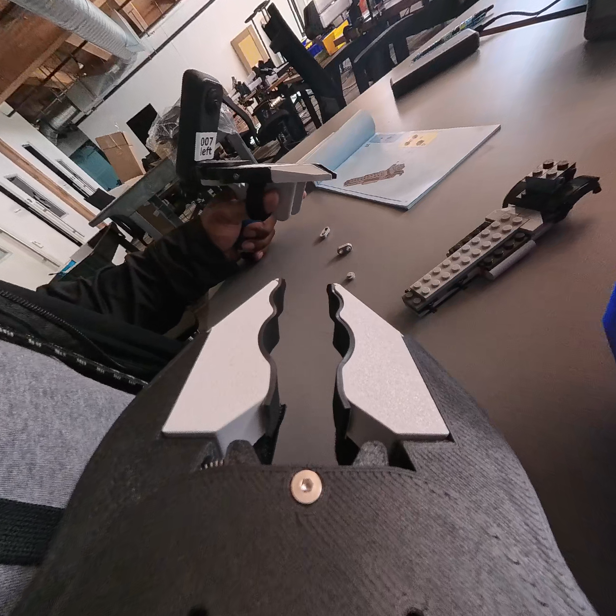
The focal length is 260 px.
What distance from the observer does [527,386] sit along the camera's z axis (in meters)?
0.128

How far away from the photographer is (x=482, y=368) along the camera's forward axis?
0.143 meters

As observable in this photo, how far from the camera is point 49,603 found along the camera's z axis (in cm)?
4.0

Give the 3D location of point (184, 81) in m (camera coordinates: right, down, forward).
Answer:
(-0.129, -0.236, 0.271)

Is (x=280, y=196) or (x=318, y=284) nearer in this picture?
(x=318, y=284)

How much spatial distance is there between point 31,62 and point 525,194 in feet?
22.569

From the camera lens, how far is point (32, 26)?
3751mm

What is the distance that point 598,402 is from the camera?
112mm

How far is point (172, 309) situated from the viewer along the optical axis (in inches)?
14.77

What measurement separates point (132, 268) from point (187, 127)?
192mm

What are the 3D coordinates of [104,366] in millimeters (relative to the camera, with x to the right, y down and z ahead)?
(-192, 55, 245)

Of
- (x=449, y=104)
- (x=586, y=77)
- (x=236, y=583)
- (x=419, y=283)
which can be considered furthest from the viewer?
(x=449, y=104)

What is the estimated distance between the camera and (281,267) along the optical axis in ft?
1.054

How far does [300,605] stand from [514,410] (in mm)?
133

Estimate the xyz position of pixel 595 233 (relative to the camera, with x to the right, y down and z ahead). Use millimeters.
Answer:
(169, -44, 154)

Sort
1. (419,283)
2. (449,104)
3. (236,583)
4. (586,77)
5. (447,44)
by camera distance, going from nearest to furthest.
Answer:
(236,583) < (419,283) < (586,77) < (449,104) < (447,44)

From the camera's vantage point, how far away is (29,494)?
15.0 cm

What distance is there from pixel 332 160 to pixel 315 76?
1.176 metres

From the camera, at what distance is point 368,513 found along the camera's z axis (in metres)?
0.047

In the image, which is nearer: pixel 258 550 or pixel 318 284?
pixel 258 550

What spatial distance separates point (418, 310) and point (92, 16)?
5.792m

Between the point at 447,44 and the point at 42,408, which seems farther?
the point at 447,44

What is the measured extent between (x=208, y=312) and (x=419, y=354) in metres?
0.316
